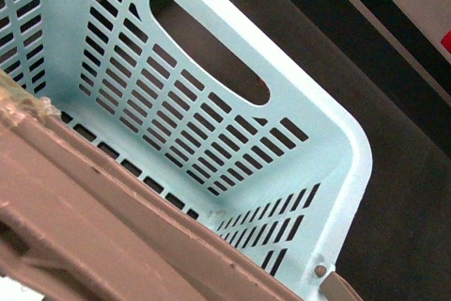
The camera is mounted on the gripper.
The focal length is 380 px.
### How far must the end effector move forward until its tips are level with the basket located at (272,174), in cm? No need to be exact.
Close to 22 centimetres.

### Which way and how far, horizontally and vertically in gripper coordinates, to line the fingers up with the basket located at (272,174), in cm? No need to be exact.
Move 1 centimetre left and 9 centimetres down.

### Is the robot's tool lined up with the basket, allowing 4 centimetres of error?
Nope.

